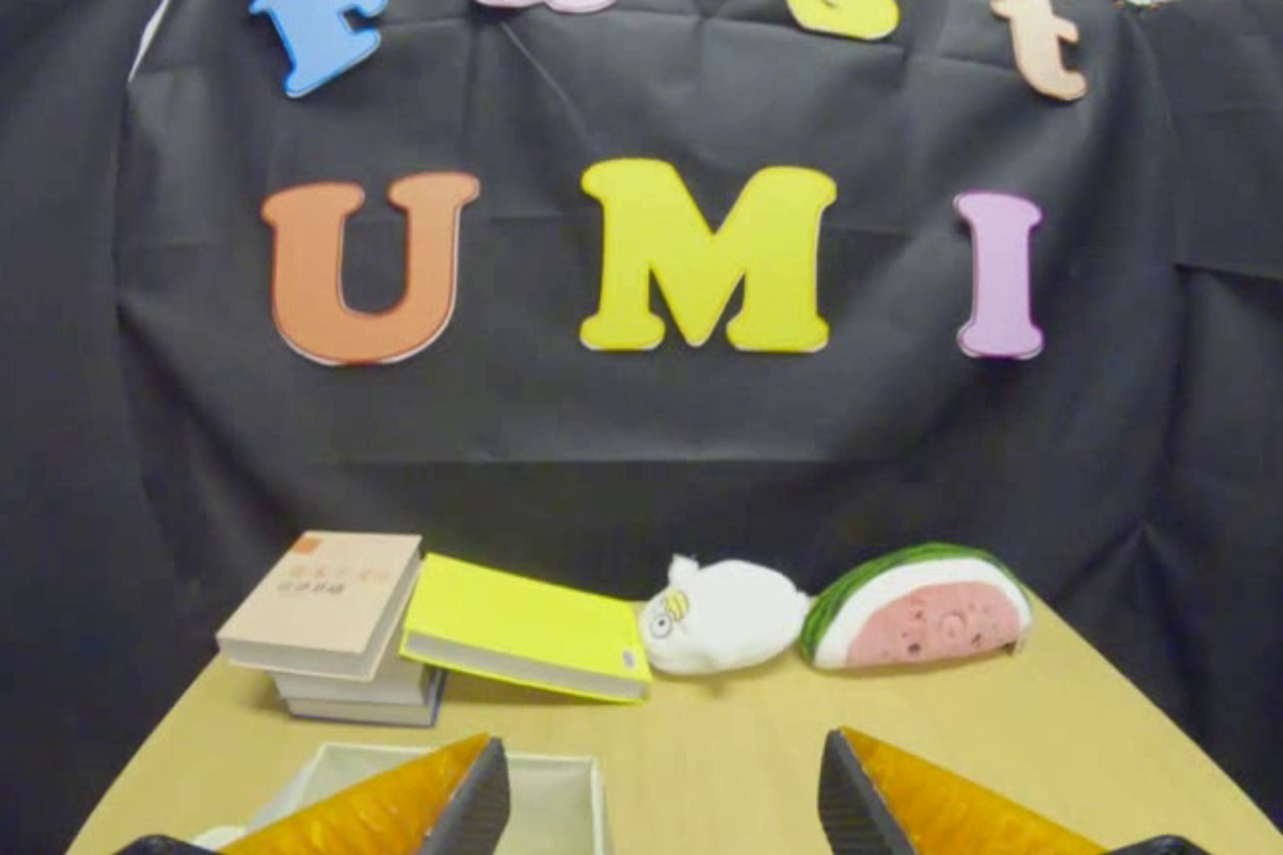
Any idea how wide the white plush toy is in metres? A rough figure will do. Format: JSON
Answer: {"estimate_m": 0.18}
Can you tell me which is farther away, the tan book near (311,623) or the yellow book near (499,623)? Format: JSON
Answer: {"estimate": "yellow book"}
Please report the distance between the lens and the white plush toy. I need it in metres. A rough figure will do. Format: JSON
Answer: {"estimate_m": 0.67}
